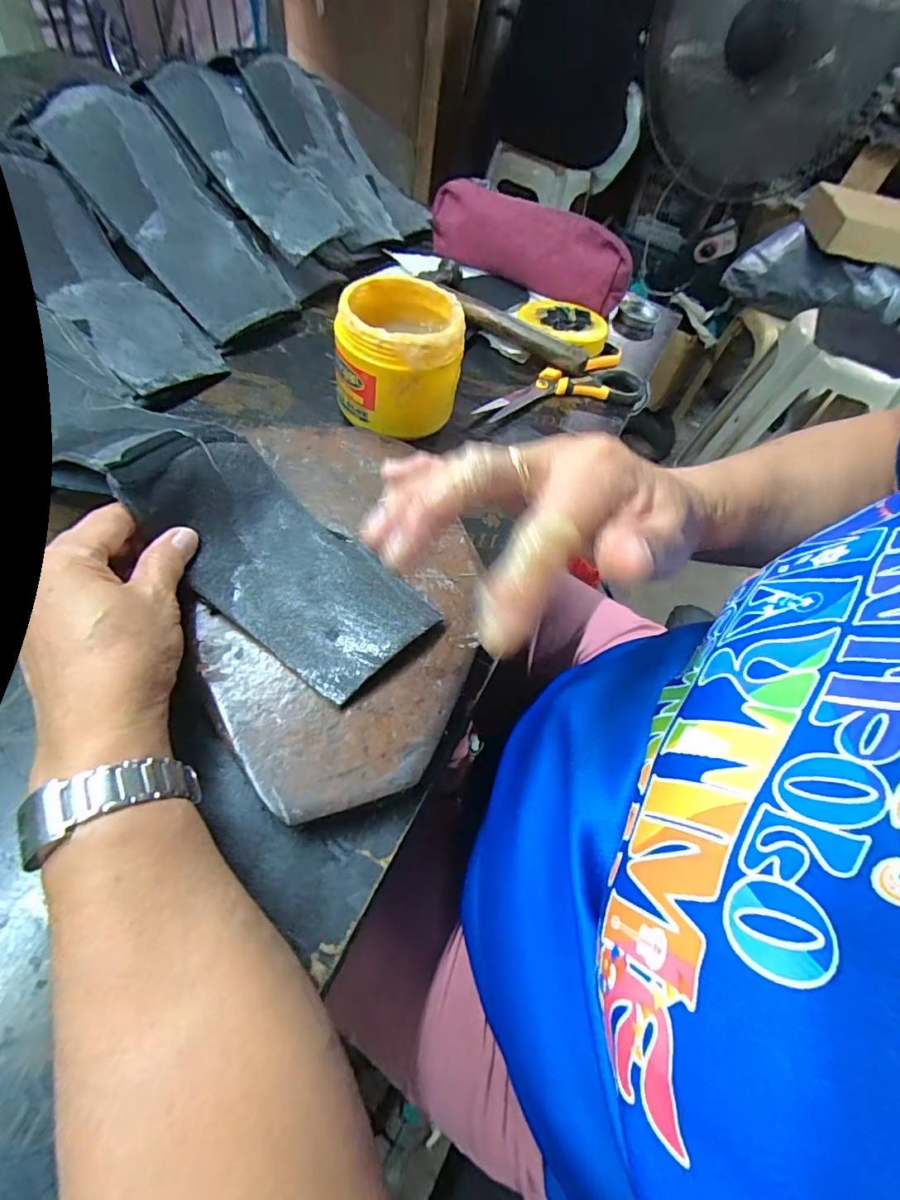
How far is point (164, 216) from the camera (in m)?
0.401
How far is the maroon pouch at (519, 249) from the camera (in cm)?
55.0
